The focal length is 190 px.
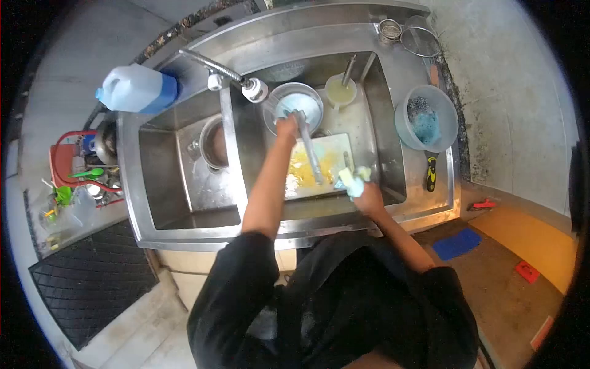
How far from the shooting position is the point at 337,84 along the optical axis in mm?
619

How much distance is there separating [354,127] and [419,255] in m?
0.623

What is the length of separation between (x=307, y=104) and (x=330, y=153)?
237 millimetres

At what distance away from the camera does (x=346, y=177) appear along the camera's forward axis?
1.532 ft

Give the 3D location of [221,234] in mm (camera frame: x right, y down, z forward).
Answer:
(-271, 166, 649)

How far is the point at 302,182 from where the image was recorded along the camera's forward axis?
33.40 inches

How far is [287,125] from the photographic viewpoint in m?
0.437

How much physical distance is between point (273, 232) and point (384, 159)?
63.9 centimetres

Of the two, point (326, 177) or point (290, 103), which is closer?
point (290, 103)

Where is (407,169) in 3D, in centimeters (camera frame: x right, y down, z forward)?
(34.1, -6.0, 50.1)

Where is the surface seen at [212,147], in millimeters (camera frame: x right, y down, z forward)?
(-406, -206, 848)

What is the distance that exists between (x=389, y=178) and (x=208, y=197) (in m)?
0.923

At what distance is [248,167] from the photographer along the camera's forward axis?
2.160 feet

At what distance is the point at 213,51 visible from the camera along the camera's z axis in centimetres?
49.5

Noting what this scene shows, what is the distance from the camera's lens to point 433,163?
46.8cm

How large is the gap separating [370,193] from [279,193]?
0.227 m

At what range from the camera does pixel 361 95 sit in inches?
29.08

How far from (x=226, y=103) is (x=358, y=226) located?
1.820 feet

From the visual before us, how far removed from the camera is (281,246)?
573 mm
